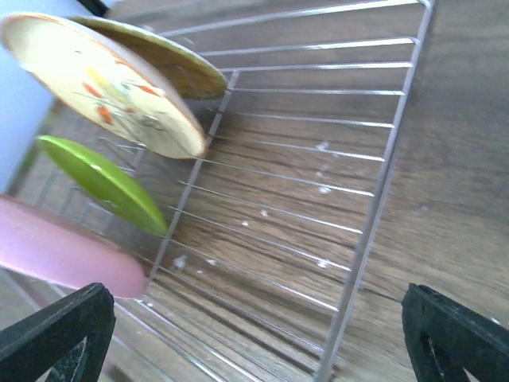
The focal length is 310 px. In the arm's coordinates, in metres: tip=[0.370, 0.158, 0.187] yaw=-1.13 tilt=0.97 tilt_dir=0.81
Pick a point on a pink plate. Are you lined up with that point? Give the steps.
Pink plate: pixel (44, 247)
Going straight down, the gripper lands at: (365, 323)
Gap right in the picture ≈ -0.174 m
Gap up in the picture ≈ 0.044 m
Picture right, in the arm's axes = (cos(yaw), sin(yaw)) = (cos(-1.13), sin(-1.13)) = (0.427, -0.904)
Picture up, in the arm's axes = (-sin(yaw), cos(yaw)) = (0.904, 0.427)
Move = gap right × picture right + gap up × picture up = -0.174 × (0.427, -0.904) + 0.044 × (0.904, 0.427) = (-0.035, 0.176) m
Goal = tip + move = (0.370, 0.158) + (-0.035, 0.176) = (0.335, 0.334) m
Distance to move = √((-0.035)² + 0.176²) = 0.179 m
Lined up (within 0.02 m)? 0.179 ≥ 0.02, so no
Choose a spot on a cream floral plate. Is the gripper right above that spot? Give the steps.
Cream floral plate: pixel (103, 79)
Going straight down, the gripper lands at: (365, 323)
Gap right in the picture ≈ -0.187 m
Gap up in the picture ≈ 0.213 m
Picture right, in the arm's axes = (cos(yaw), sin(yaw)) = (cos(-1.13), sin(-1.13)) = (0.427, -0.904)
Picture up, in the arm's axes = (-sin(yaw), cos(yaw)) = (0.904, 0.427)
Move = gap right × picture right + gap up × picture up = -0.187 × (0.427, -0.904) + 0.213 × (0.904, 0.427) = (0.113, 0.260) m
Goal = tip + move = (0.370, 0.158) + (0.113, 0.260) = (0.483, 0.418) m
Distance to move = √(0.113² + 0.260²) = 0.283 m
Lined up (within 0.02 m)? 0.283 ≥ 0.02, so no
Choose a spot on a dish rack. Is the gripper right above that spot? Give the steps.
Dish rack: pixel (255, 270)
Going straight down, the gripper lands at: (365, 323)
Gap right in the picture ≈ -0.093 m
Gap up in the picture ≈ 0.048 m
Picture right, in the arm's axes = (cos(yaw), sin(yaw)) = (cos(-1.13), sin(-1.13)) = (0.427, -0.904)
Picture up, in the arm's axes = (-sin(yaw), cos(yaw)) = (0.904, 0.427)
Move = gap right × picture right + gap up × picture up = -0.093 × (0.427, -0.904) + 0.048 × (0.904, 0.427) = (0.004, 0.105) m
Goal = tip + move = (0.370, 0.158) + (0.004, 0.105) = (0.374, 0.263) m
Distance to move = √(0.004² + 0.105²) = 0.105 m
Lined up (within 0.02 m)? 0.105 ≥ 0.02, so no
